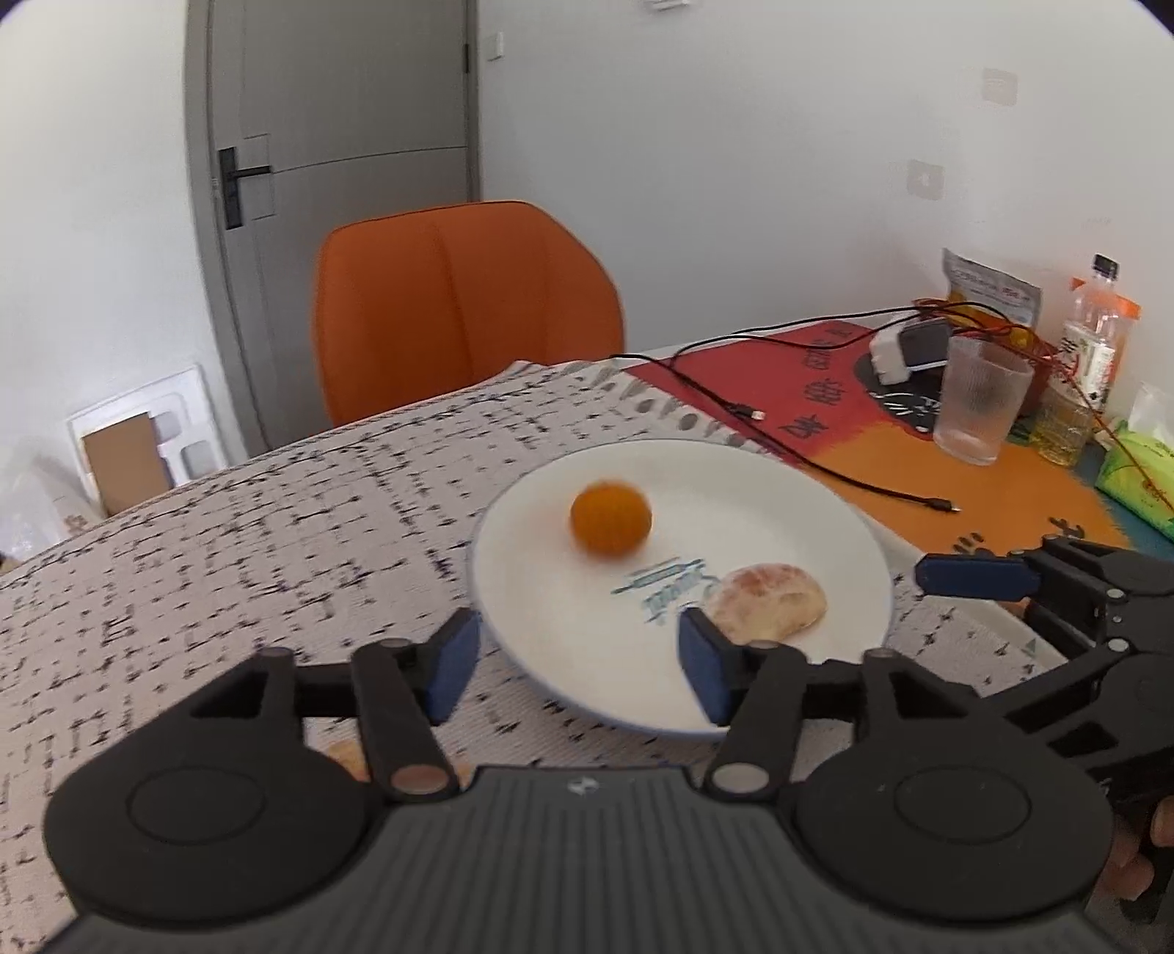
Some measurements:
Operator: Before I do anything, I need to know how wide the orange at pixel column 609, row 514 is. Report lengths in millimetres. Answer in JSON.
Robot: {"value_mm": 43}
Operator: How far is the plastic cup at pixel column 984, row 382 located from the orange at pixel column 609, row 514 in millimetres? Answer in JSON.
Robot: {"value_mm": 350}
Operator: How far off is the plastic cup at pixel column 984, row 382 from whoever took this picture in millimetres? Answer in JSON.
Robot: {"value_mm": 362}
Operator: What's the z-distance of the white plate at pixel column 588, row 624 from the camera in millimetres? Answer in JSON.
Robot: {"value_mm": 256}
